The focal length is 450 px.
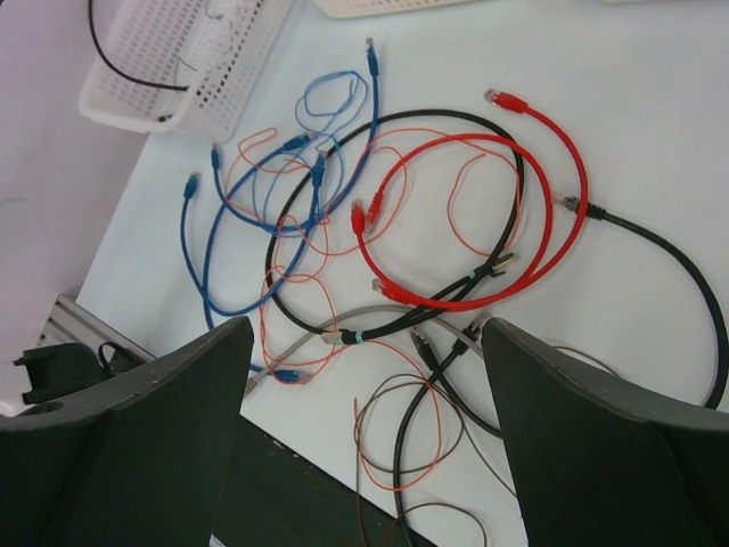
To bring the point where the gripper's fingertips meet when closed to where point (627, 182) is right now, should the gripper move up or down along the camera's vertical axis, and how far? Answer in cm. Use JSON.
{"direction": "up", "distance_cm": 9.5}

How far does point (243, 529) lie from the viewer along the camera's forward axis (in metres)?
0.449

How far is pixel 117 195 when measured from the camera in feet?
2.479

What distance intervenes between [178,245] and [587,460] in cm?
62.6

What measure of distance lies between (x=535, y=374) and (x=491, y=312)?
299 millimetres

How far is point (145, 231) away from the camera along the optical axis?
0.664m

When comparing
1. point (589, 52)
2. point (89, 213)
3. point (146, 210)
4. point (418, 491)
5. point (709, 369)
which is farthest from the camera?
point (89, 213)

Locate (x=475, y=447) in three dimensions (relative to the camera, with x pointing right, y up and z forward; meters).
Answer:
(0.086, -0.139, 0.360)

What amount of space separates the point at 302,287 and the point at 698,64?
1.365 feet

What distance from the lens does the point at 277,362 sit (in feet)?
1.575

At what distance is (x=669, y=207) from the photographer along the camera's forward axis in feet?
1.141

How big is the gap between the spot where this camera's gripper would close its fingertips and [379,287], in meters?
0.296

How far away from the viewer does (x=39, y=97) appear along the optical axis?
63.5 centimetres

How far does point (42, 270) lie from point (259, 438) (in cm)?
49.7

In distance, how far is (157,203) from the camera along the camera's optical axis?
666 millimetres

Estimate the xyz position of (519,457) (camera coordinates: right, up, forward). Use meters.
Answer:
(0.039, -0.046, 0.114)

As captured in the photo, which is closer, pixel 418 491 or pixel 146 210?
pixel 418 491

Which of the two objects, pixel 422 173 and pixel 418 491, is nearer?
pixel 418 491

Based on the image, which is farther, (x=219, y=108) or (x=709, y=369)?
(x=219, y=108)

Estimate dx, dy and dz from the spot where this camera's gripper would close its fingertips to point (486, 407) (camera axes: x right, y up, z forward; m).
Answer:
(0.100, -0.093, 0.224)

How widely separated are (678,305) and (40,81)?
821 mm

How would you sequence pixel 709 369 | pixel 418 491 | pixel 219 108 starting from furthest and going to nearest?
1. pixel 219 108
2. pixel 418 491
3. pixel 709 369

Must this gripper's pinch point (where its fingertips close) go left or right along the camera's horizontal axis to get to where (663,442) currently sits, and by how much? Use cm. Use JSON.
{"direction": "right", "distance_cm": 4.0}

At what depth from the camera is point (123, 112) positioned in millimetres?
681

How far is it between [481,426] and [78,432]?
1.143 feet

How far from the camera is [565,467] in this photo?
0.285 ft

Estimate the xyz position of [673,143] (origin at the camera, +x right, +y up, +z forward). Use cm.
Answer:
(24.8, 10.8, 35.8)
